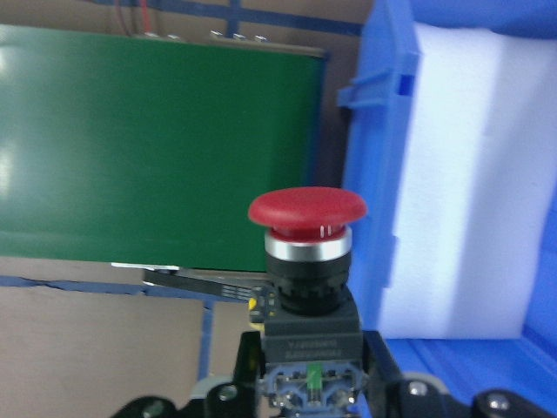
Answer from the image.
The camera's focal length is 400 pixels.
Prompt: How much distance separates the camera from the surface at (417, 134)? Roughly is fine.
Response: About 34 cm from the camera.

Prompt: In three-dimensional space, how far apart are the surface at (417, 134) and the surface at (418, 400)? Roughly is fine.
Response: I get 27 cm.

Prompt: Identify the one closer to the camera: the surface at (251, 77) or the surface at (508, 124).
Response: The surface at (251, 77), it seems.

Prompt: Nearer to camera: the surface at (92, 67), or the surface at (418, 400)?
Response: I'd say the surface at (418, 400).

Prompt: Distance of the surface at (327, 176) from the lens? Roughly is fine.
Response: I'd estimate 35 cm.

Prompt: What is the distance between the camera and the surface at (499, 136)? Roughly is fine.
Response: 34 cm from the camera.

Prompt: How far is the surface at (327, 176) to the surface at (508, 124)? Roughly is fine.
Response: Looks like 16 cm.

